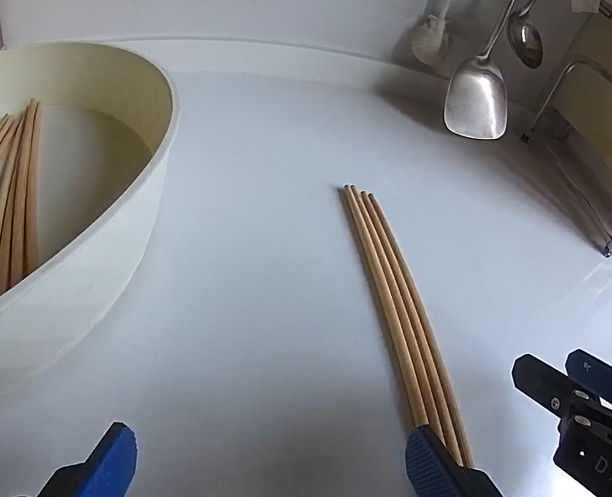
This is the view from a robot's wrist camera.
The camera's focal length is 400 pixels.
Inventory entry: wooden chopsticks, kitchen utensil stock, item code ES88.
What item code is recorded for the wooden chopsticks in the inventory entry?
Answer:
The recorded item code is ES88.
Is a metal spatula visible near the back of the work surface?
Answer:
Yes, it is.
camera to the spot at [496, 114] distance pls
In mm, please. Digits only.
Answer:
411
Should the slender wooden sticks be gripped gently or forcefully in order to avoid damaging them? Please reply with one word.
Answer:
Gently
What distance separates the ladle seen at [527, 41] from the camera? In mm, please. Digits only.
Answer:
361
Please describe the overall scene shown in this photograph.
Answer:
The photograph shows a pale work surface with several slender wooden sticks, resembling chopsticks, lying side by side. A light-coloured round-edged container on the left holds more of these sticks, while metal utensils are visible towards the upper right. Blue and black gripper parts appear along the lower edge.
